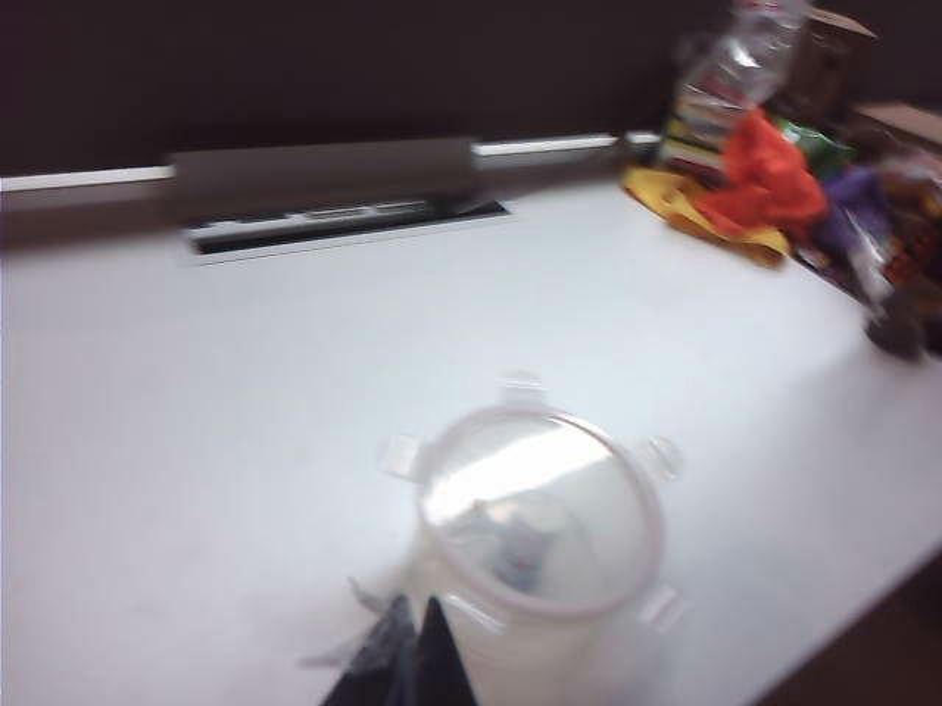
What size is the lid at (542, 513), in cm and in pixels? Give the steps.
Physical size ~ 14.6 cm
Endpoints: (461, 421), (620, 602)
Apparent size = sqrt((620 - 461)**2 + (602 - 421)**2) = 241 px
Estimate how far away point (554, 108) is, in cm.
87.4
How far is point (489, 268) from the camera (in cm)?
72.1
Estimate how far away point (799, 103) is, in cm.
99.6
